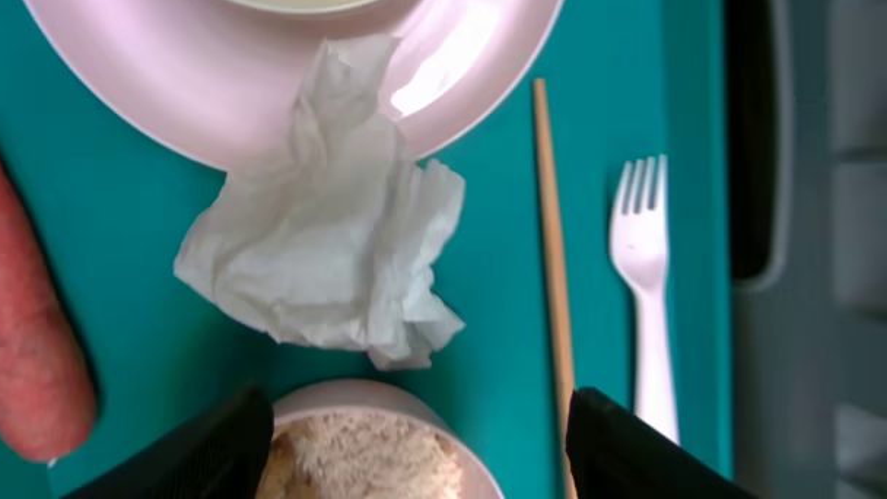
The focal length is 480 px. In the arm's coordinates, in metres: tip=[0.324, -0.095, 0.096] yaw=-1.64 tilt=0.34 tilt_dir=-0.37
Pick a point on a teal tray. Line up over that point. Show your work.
Teal tray: at (117, 194)
Going straight down, the gripper lands at: (399, 319)
Error right in the picture ~ -0.106 m
Error up in the picture ~ 0.038 m
Picture right, in the arm's axes = (cos(yaw), sin(yaw)) = (cos(-1.64), sin(-1.64)) = (-0.069, -0.998)
Picture up, in the arm's axes = (-sin(yaw), cos(yaw)) = (0.998, -0.069)
Move = error right * picture right + error up * picture up = -0.106 * (-0.069, -0.998) + 0.038 * (0.998, -0.069) = (0.045, 0.103) m
Goal = tip + move = (0.324, -0.095) + (0.045, 0.103) = (0.369, 0.008) m
Distance to move = sqrt(0.045**2 + 0.103**2) = 0.112 m
Lined up before the move (within 0.02 m)? 0.112 >= 0.02, so no
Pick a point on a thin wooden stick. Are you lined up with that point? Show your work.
Thin wooden stick: at (555, 257)
Going straight down, the gripper lands at: (399, 319)
Error right in the picture ~ 0.065 m
Error up in the picture ~ 0.014 m
Picture right, in the arm's axes = (cos(yaw), sin(yaw)) = (cos(-1.64), sin(-1.64)) = (-0.069, -0.998)
Picture up, in the arm's axes = (-sin(yaw), cos(yaw)) = (0.998, -0.069)
Move = error right * picture right + error up * picture up = 0.065 * (-0.069, -0.998) + 0.014 * (0.998, -0.069) = (0.009, -0.066) m
Goal = tip + move = (0.324, -0.095) + (0.009, -0.066) = (0.333, -0.161) m
Distance to move = sqrt(0.009**2 + (-0.066)**2) = 0.067 m
Lined up (within 0.02 m)? 0.067 >= 0.02, so no
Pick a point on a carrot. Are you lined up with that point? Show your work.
Carrot: at (38, 397)
Going straight down, the gripper lands at: (399, 319)
Error right in the picture ~ -0.124 m
Error up in the picture ~ -0.032 m
Picture right, in the arm's axes = (cos(yaw), sin(yaw)) = (cos(-1.64), sin(-1.64)) = (-0.069, -0.998)
Picture up, in the arm's axes = (-sin(yaw), cos(yaw)) = (0.998, -0.069)
Move = error right * picture right + error up * picture up = -0.124 * (-0.069, -0.998) + (-0.032) * (0.998, -0.069) = (-0.023, 0.126) m
Goal = tip + move = (0.324, -0.095) + (-0.023, 0.126) = (0.301, 0.031) m
Distance to move = sqrt((-0.023)**2 + 0.126**2) = 0.128 m
Lined up (within 0.02 m)? 0.128 >= 0.02, so no
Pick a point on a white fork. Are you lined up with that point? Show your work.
White fork: at (639, 242)
Going straight down, the gripper lands at: (399, 319)
Error right in the picture ~ 0.103 m
Error up in the picture ~ 0.019 m
Picture right, in the arm's axes = (cos(yaw), sin(yaw)) = (cos(-1.64), sin(-1.64)) = (-0.069, -0.998)
Picture up, in the arm's axes = (-sin(yaw), cos(yaw)) = (0.998, -0.069)
Move = error right * picture right + error up * picture up = 0.103 * (-0.069, -0.998) + 0.019 * (0.998, -0.069) = (0.012, -0.104) m
Goal = tip + move = (0.324, -0.095) + (0.012, -0.104) = (0.336, -0.199) m
Distance to move = sqrt(0.012**2 + (-0.104)**2) = 0.105 m
Lined up (within 0.02 m)? 0.105 >= 0.02, so no
